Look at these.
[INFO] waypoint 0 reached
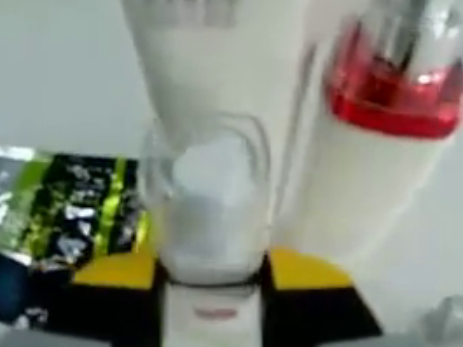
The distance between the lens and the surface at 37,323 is 17 centimetres.
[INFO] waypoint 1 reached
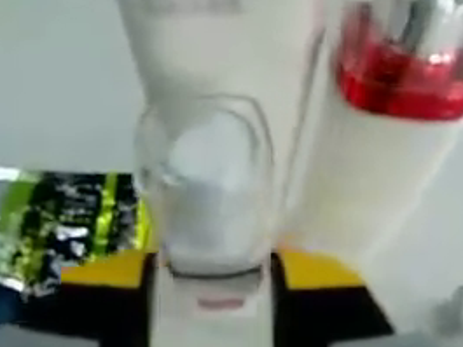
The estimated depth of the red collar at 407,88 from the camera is 8 centimetres.
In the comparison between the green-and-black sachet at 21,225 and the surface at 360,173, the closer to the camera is the surface at 360,173.
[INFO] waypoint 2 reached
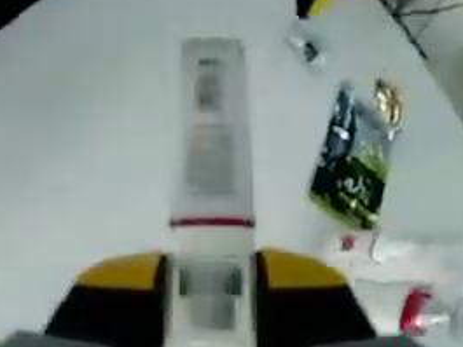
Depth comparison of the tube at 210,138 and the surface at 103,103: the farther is the surface at 103,103.
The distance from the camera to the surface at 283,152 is 37 centimetres.
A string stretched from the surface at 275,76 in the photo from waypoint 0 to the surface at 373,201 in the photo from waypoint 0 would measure 5 centimetres.
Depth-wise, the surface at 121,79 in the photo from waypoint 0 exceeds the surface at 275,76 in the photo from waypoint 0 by 18 centimetres.
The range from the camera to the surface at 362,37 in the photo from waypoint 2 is 47 centimetres.
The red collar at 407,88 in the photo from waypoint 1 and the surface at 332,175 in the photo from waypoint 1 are 3 centimetres apart.
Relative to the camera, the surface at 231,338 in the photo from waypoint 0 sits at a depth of 17 centimetres.
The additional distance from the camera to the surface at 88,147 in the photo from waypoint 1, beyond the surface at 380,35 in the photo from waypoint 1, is 15 centimetres.
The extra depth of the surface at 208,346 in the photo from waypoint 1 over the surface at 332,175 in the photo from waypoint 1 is 6 centimetres.
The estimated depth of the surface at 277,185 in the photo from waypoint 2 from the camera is 36 centimetres.
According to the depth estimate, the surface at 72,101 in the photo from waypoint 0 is 25 centimetres from the camera.
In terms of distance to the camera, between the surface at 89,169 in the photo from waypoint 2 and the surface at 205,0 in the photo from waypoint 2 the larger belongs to the surface at 205,0 in the photo from waypoint 2.
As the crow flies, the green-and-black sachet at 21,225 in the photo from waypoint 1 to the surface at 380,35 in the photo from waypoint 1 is 20 centimetres.
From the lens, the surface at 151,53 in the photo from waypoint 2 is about 31 centimetres away.
